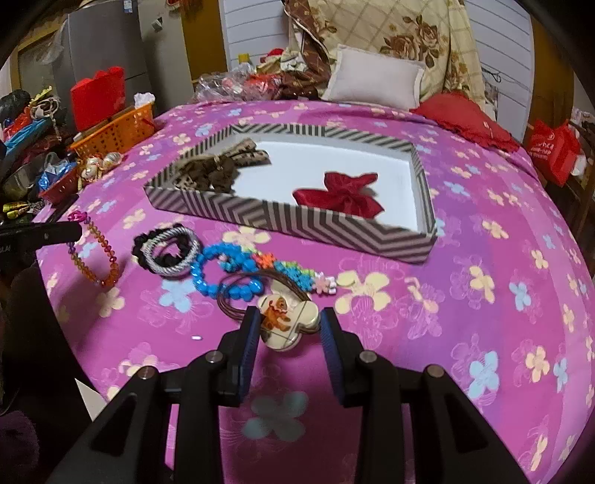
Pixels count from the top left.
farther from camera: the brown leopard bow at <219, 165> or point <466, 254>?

brown leopard bow at <219, 165>

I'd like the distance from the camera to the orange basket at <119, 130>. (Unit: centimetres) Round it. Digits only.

48

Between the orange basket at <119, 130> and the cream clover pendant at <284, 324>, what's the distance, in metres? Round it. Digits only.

0.76

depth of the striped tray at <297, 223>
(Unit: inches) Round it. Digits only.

8

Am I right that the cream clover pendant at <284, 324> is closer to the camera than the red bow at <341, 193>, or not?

yes

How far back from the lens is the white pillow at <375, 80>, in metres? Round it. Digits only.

0.68

